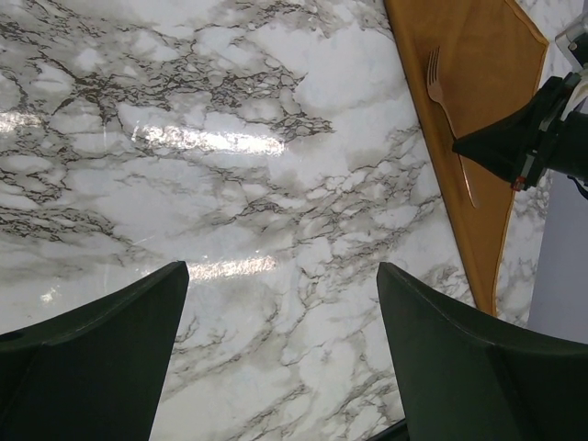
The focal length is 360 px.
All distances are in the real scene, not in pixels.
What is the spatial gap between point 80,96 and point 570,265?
80.4 centimetres

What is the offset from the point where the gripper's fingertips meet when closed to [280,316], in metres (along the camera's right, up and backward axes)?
(-0.009, -0.068, -0.191)

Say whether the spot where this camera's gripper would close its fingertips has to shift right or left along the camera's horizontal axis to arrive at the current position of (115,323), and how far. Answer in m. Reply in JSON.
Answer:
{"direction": "left", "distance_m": 0.040}

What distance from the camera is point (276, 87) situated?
0.295m

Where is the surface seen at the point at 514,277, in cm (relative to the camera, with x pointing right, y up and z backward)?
(39.4, -9.6, -64.4)

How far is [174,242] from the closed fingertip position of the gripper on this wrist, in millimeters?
146

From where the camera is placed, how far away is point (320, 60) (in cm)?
31.6

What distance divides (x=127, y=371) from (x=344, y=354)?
33.9 cm

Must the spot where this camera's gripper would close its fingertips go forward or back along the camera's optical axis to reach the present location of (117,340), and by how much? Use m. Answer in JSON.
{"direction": "back", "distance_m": 0.057}

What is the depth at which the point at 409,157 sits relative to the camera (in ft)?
1.345

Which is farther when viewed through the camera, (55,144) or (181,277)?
(55,144)

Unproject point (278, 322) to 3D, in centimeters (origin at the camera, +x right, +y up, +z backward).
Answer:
(-1.7, -9.2, -34.0)

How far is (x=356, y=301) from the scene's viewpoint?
0.399m

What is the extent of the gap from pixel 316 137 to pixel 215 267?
0.147m

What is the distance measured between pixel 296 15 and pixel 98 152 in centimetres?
19.0

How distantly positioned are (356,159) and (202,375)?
245 millimetres

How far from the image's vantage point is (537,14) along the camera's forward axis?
53.1 cm

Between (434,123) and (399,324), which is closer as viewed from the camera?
(399,324)

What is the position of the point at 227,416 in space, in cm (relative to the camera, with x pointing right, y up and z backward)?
(-6.3, -17.4, -32.4)

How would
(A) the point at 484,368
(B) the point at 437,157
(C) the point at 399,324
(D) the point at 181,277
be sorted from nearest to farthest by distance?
(A) the point at 484,368
(C) the point at 399,324
(D) the point at 181,277
(B) the point at 437,157

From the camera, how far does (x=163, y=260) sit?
0.871 feet

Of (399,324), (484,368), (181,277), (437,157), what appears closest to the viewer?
(484,368)

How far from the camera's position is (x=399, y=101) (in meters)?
0.384

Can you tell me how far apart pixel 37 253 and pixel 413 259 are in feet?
1.261

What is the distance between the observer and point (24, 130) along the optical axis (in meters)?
0.205

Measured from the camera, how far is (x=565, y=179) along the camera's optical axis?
670 millimetres

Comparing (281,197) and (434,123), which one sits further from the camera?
(434,123)
